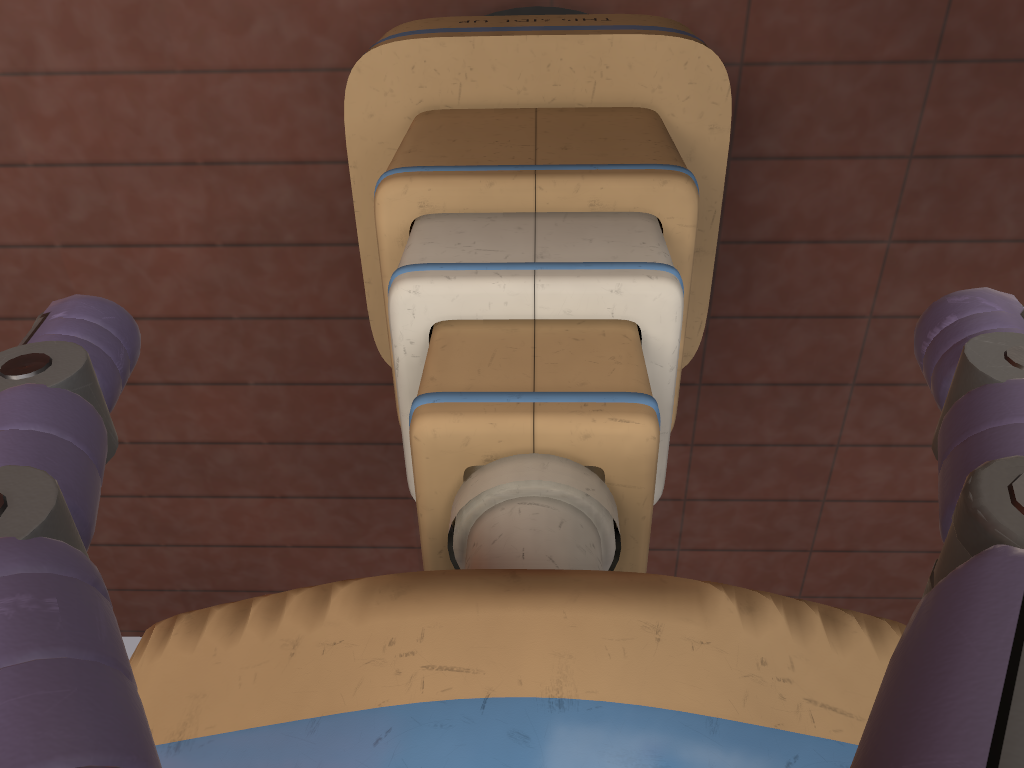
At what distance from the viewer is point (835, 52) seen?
45.28 inches

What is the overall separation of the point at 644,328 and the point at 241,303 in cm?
94.1

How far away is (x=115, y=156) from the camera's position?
126.6 cm

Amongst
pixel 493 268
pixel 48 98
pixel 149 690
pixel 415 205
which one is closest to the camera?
pixel 149 690

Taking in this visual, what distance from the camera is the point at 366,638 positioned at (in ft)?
1.20

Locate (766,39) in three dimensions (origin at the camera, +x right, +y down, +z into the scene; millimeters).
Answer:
(369, -499, 1144)

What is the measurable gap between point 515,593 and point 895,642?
7.47 inches

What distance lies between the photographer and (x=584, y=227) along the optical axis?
2.489 feet

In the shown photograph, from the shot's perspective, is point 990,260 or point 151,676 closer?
point 151,676

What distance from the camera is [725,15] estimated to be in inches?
44.42

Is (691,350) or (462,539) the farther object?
(691,350)

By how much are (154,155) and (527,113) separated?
25.68 inches

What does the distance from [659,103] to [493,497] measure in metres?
0.66

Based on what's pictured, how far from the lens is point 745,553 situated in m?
1.69

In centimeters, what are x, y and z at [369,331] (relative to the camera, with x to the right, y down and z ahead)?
(-25.7, -9.5, 142.4)

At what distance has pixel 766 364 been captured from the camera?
1.44 m

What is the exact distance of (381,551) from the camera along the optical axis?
1.72 meters

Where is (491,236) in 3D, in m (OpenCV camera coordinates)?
(-0.019, -0.139, 0.744)

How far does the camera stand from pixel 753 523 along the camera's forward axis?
1642mm

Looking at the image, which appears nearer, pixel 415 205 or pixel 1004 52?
pixel 415 205

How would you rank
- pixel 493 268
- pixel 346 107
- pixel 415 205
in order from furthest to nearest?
pixel 346 107 > pixel 415 205 > pixel 493 268

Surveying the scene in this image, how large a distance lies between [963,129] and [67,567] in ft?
4.59

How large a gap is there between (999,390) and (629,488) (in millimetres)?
484
